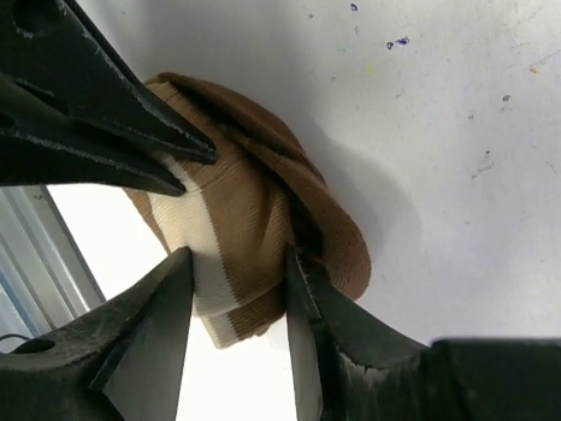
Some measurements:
Relative to the camera, is the point at (189,233) nearer than the point at (80,172)? True or false?
=> false
Relative to the camera, is the point at (473,76) nearer than the point at (246,356)? True or false?
=> true
Relative to the camera, is the point at (116,87) nearer than the point at (178,191)? True or false?
=> true
